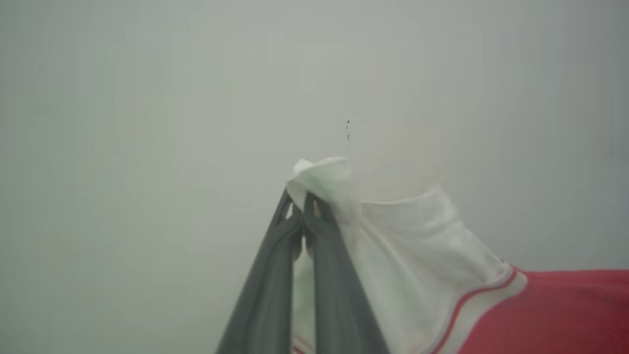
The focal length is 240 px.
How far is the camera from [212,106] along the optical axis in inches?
14.95

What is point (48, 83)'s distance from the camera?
13.17 inches

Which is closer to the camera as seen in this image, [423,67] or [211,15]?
[211,15]

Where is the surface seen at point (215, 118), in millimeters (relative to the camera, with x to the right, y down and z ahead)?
(-154, -79, 381)

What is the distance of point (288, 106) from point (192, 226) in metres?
0.25

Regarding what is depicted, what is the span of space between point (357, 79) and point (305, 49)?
0.10 meters

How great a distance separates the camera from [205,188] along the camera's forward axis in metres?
0.38

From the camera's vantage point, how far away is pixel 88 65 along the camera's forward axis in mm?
347

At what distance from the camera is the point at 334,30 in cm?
41.0

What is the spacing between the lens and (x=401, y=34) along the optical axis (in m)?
0.43

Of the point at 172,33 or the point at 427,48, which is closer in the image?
the point at 172,33

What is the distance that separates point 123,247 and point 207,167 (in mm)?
175

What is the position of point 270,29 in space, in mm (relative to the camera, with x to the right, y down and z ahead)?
(-71, -227, 394)

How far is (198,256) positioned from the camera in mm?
380

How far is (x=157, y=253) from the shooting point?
0.37 meters

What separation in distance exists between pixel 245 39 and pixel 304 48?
0.316 ft

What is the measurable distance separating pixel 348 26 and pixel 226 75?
22.3cm

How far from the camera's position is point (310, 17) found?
0.40 meters

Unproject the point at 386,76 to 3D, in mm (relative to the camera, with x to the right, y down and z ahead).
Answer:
(130, -164, 430)

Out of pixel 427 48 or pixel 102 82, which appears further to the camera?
pixel 427 48

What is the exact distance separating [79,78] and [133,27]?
0.11 m
